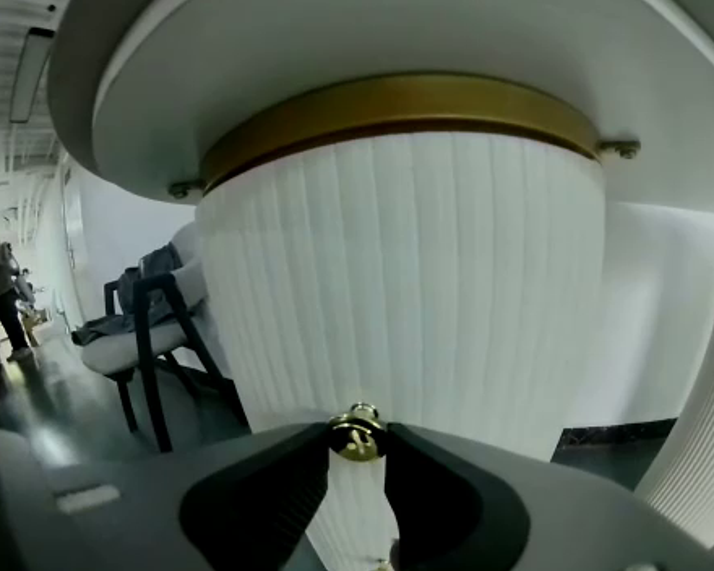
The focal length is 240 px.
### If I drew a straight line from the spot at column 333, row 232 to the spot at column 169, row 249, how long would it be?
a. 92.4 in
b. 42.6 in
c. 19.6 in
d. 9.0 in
b

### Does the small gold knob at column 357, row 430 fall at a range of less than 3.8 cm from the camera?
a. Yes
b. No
b

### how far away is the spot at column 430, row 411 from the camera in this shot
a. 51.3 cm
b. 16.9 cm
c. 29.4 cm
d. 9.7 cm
d

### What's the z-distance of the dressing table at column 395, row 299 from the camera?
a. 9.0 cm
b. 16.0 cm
a

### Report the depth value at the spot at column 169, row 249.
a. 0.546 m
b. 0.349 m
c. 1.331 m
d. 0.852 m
d

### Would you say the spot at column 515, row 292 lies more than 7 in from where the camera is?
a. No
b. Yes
a

